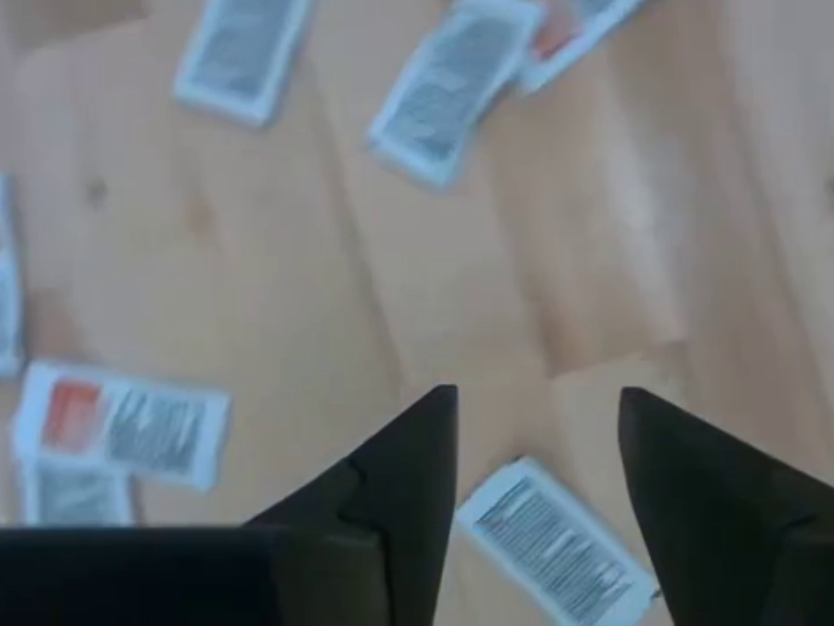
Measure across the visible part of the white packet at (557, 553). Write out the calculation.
Physical span: about 3.2 cm
Edge pixels: (524, 588), (596, 515)
Apparent span = sqrt((596 - 524)^2 + (588 - 515)^2) = 103 px
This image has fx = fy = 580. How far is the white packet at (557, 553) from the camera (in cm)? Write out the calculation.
Distance from the camera = focal length * physical span / apparent span = 580 * 3.2 / 103 = 18.0 cm
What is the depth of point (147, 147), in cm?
17.9
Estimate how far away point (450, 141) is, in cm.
17.7
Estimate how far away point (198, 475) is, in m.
0.178
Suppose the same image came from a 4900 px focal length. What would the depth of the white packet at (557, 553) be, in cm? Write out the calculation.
Distance from the camera = focal length * physical span / apparent span = 4900 * 3.2 / 103 = 152.2 cm
